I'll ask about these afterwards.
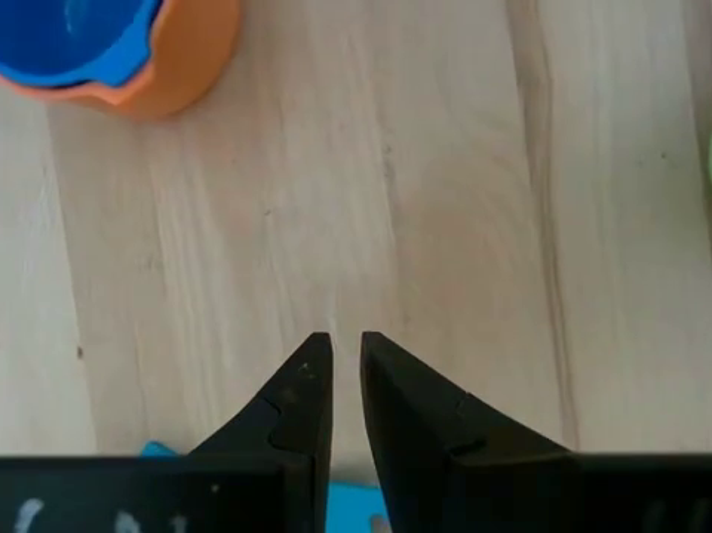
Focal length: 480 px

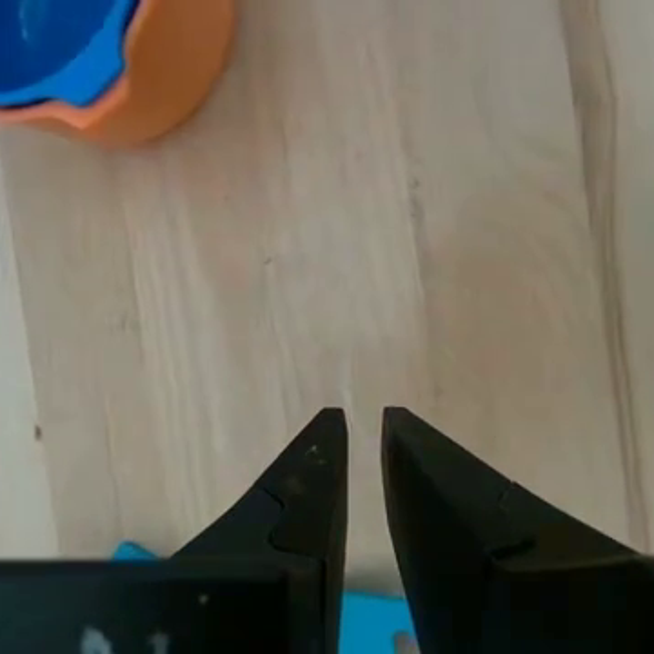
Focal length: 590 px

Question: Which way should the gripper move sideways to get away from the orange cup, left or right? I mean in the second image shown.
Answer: right

